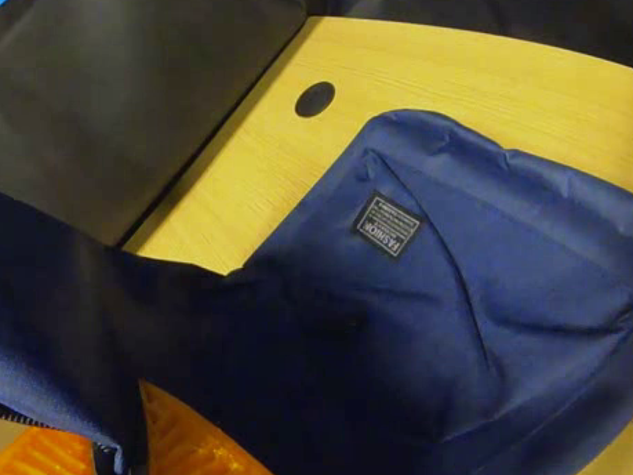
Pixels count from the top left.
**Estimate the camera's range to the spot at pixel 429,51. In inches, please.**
Around 13.6 inches

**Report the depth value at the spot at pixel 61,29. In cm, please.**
Around 26.2 centimetres

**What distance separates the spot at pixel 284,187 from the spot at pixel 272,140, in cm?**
Around 6.7 centimetres

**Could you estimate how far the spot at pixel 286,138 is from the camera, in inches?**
Around 15.6 inches

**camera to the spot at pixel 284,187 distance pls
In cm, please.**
Around 37.1 centimetres

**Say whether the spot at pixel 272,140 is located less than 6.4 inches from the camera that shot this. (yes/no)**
No

